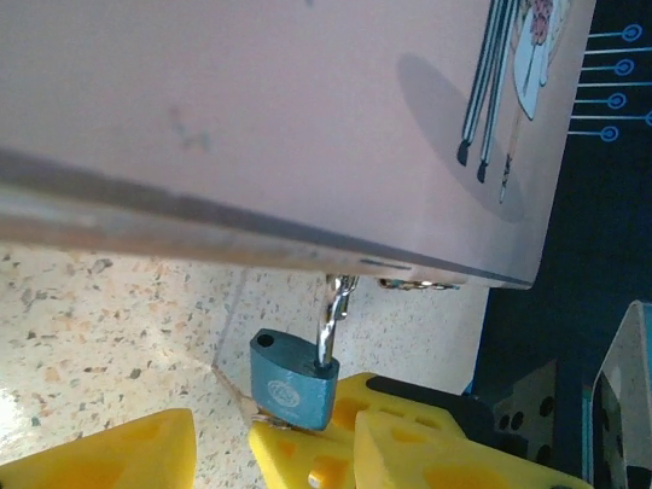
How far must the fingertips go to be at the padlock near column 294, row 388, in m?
0.032 meters
